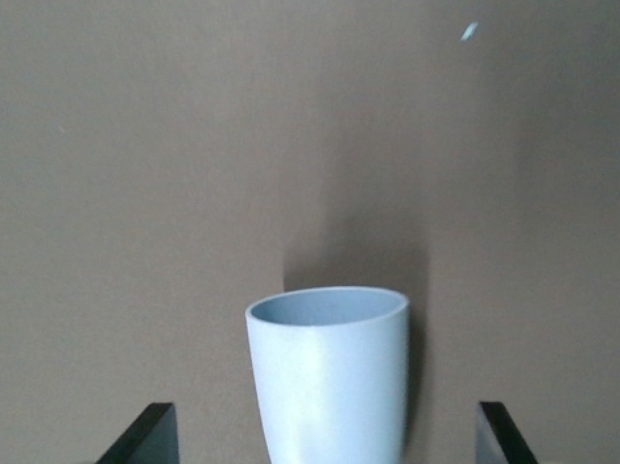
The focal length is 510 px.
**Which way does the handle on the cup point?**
The cup has no visible handle; its visible sides are smooth.

**Which lies at the greater depth: the cup @ (327, 429) or point (223, 245)?**
point (223, 245)

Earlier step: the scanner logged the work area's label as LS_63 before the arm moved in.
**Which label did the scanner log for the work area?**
The scanner logged the label LS_63.

**For the log: distance between the cup @ (327, 429) and point (193, 17) (millimeters)? A rough figure will do.**
236 mm

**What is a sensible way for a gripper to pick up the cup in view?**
Close the jaws gently around opposite sides of it and keep it level while lifting.

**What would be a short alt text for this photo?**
Pale blue cup between two gripper tips

**Depth reading at point (363, 110) (millimeters)? A rough figure will do.**
288 mm

